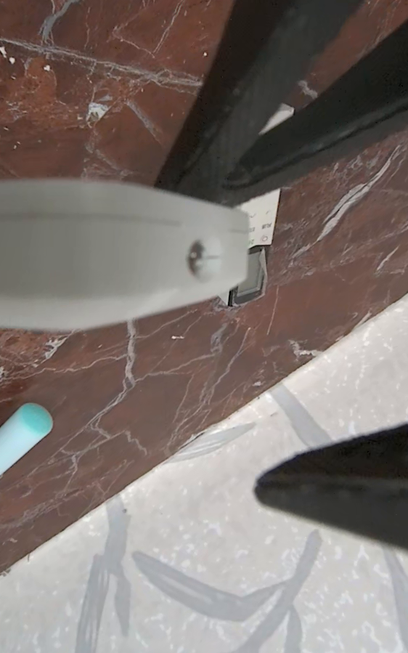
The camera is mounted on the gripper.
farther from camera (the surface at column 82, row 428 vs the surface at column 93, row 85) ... surface at column 82, row 428
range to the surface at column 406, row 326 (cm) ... 58.7
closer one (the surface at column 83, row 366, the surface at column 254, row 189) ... surface at column 254, row 189
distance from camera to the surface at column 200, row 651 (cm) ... 47.8
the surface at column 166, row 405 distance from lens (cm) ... 46.5
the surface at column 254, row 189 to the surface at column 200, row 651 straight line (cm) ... 49.0
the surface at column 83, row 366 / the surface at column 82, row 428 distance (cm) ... 7.4
